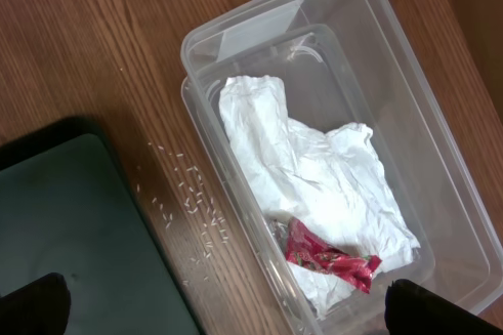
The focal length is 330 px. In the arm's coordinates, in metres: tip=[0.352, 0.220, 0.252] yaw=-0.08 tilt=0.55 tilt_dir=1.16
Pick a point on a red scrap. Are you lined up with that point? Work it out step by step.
Red scrap: pixel (327, 258)
Spot straight below the gripper: (178, 221)
Error right in the image ≈ 0.150 m
Error up in the image ≈ -0.035 m
Image right, in the arm's axes = (cos(yaw), sin(yaw)) = (cos(-0.08), sin(-0.08)) = (0.997, -0.080)
Image up, in the arm's axes = (-sin(yaw), cos(yaw)) = (0.080, 0.997)
Move = error right * image right + error up * image up = 0.150 * (0.997, -0.080) + (-0.035) * (0.080, 0.997) = (0.147, -0.047) m
New position = tip + move = (0.352, 0.220) + (0.147, -0.047) = (0.499, 0.173) m
Length of the move = sqrt(0.147^2 + (-0.047)^2) = 0.154 m
Lined up (within 0.02 m)? 0.154 >= 0.02, so no
